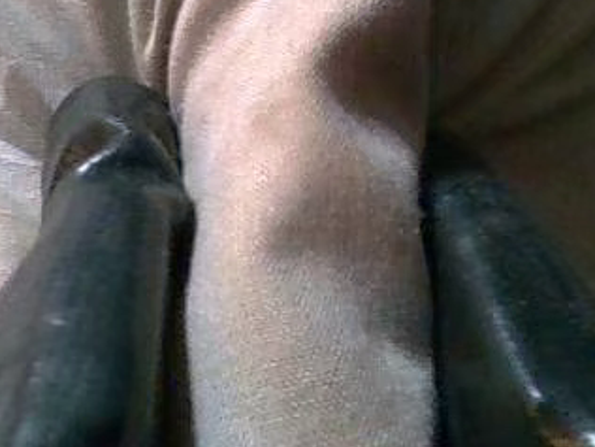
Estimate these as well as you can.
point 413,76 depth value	7 cm.
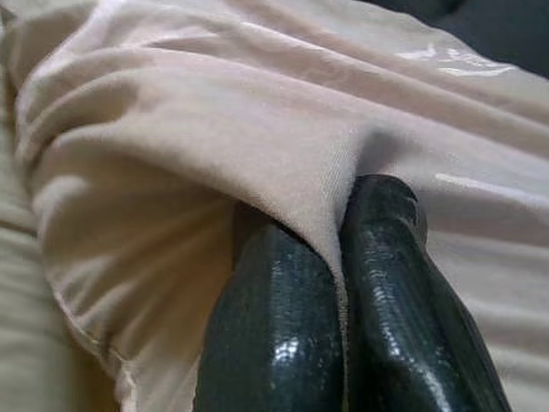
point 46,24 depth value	28 cm.
